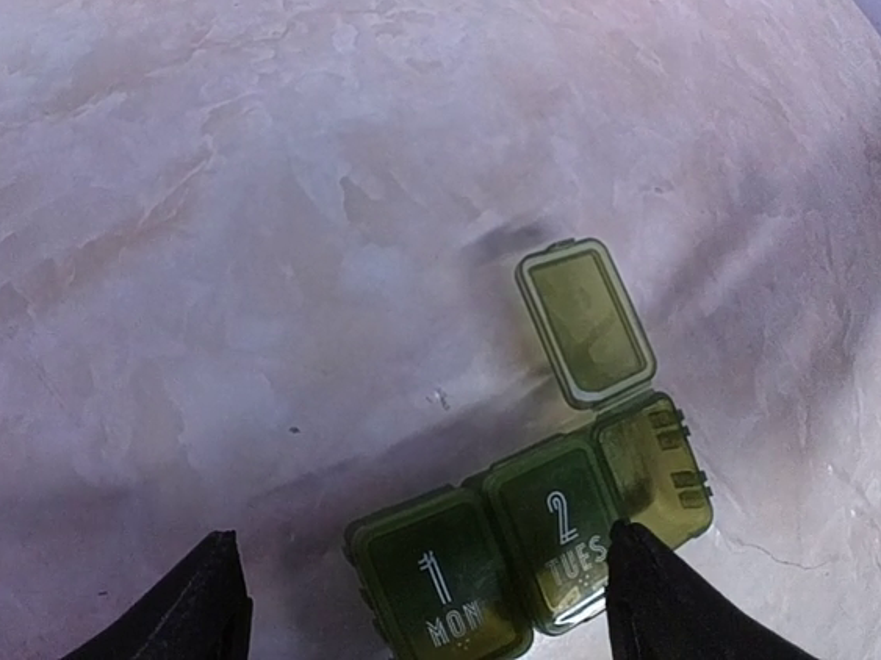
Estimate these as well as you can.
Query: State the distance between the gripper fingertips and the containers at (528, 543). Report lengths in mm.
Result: 24 mm
